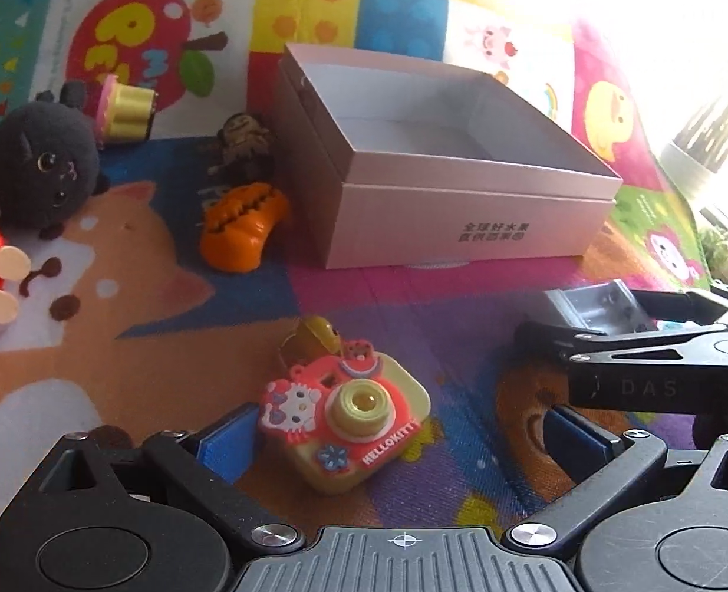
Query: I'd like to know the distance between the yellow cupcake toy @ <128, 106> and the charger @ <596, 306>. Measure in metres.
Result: Around 0.331 metres.
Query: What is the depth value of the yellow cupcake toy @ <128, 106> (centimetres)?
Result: Around 25.5 centimetres.
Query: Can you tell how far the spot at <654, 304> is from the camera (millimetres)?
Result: Around 232 millimetres.
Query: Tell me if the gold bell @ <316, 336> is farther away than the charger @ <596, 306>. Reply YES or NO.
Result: NO.
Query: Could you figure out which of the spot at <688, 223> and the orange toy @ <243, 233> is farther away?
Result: The spot at <688, 223>.
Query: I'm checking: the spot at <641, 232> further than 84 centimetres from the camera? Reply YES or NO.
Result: NO.
